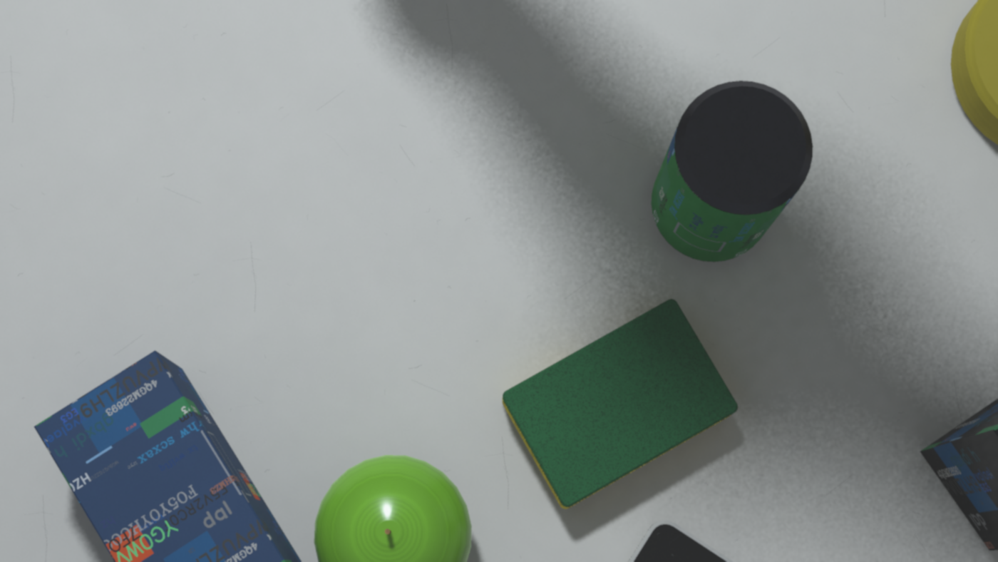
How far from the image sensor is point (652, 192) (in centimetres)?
85.9

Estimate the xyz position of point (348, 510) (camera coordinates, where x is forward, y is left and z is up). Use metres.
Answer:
(0.770, 0.074, -0.112)

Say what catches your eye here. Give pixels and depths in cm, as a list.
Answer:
- sponge (619, 403): 82.0 cm

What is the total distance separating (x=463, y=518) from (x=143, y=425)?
16.4 cm

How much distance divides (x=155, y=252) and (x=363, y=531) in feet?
0.683

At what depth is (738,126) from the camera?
0.750 m

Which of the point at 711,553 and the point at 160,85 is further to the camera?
the point at 160,85

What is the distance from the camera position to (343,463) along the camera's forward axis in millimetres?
842

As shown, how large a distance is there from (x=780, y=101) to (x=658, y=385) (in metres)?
0.164

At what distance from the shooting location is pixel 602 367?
82.3 centimetres

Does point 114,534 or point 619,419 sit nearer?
point 114,534

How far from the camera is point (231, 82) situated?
0.881m

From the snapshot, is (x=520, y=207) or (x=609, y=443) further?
(x=520, y=207)

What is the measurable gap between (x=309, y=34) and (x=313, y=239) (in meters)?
0.118

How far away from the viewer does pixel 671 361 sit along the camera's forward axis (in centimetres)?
82.4

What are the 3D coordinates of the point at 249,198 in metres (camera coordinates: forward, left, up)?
(0.868, 0.138, 0.045)

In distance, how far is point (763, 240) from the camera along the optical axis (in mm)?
865

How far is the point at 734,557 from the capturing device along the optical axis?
83.3cm
